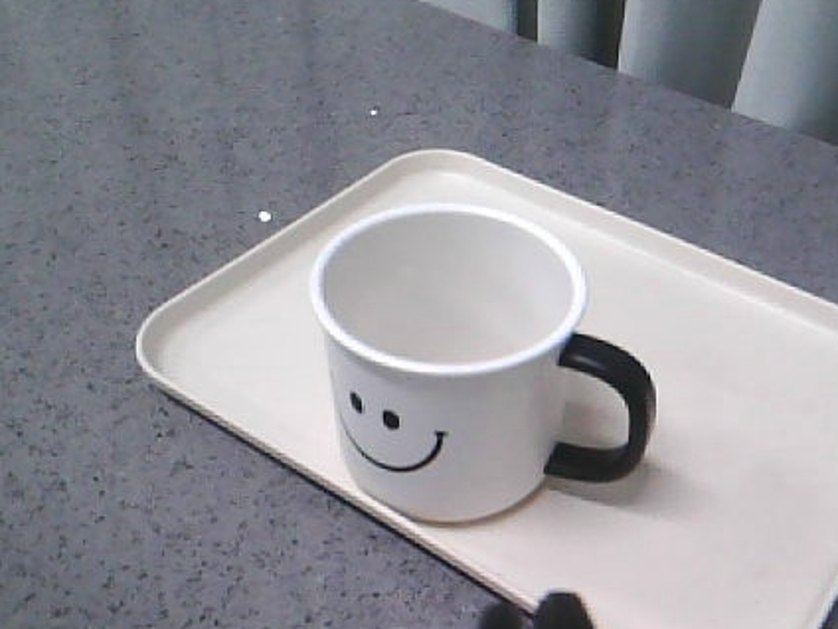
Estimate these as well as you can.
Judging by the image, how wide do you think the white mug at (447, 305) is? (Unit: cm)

About 8.9 centimeters.

